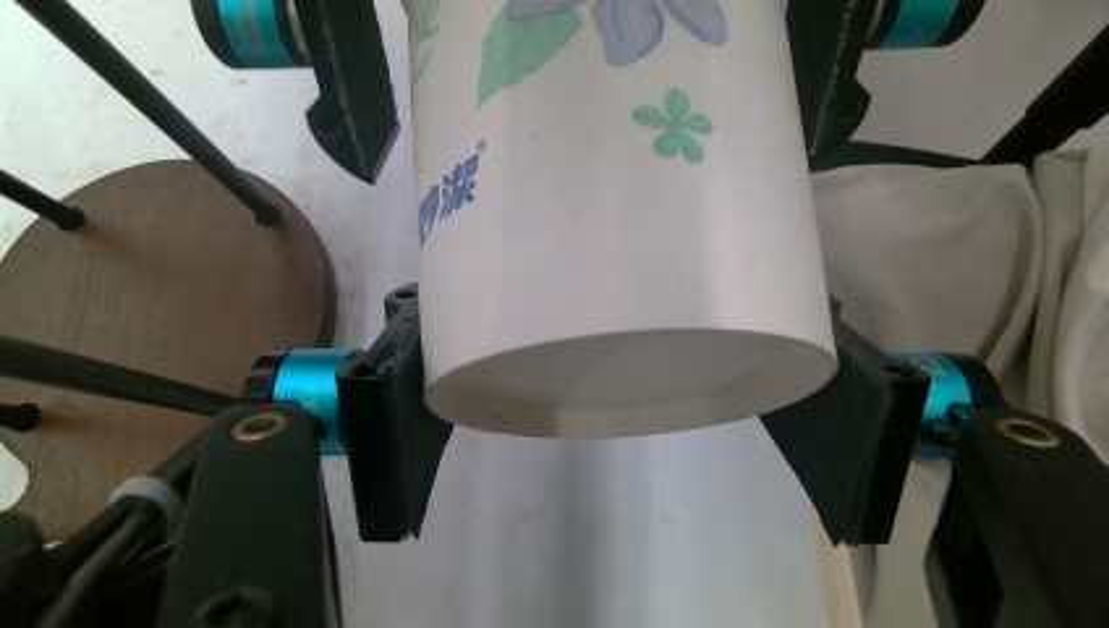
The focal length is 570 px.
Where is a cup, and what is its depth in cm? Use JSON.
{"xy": [615, 262], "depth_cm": 5.4}
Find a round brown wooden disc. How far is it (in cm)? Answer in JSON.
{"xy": [155, 286], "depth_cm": 17.9}
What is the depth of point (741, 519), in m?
0.173
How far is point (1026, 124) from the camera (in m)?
0.482
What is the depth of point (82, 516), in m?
0.158
